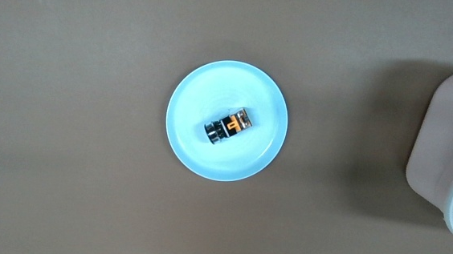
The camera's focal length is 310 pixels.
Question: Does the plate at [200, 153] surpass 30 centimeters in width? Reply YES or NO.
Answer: NO.

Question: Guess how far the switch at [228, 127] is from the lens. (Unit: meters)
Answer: Roughly 0.460 meters.

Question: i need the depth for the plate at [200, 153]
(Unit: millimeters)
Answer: About 509 millimeters.

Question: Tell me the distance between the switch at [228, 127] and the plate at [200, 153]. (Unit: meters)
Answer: It comes to 0.074 meters.

